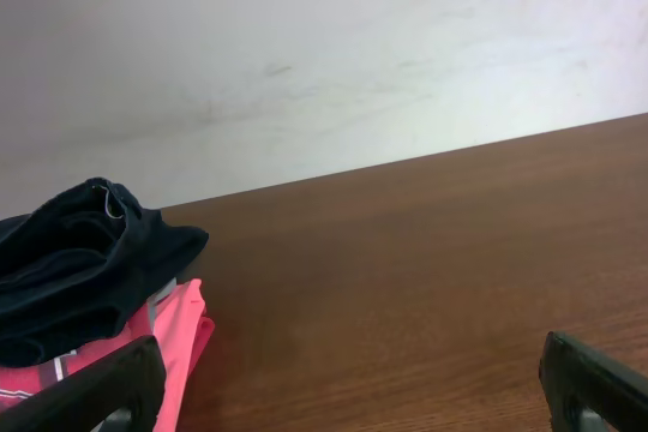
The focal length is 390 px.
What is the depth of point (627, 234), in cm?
38.1
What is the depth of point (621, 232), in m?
0.38
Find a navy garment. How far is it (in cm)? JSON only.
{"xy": [72, 262], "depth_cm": 22.1}
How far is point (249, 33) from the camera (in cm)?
52.5
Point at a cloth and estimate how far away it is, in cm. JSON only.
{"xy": [184, 329], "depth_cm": 32.5}
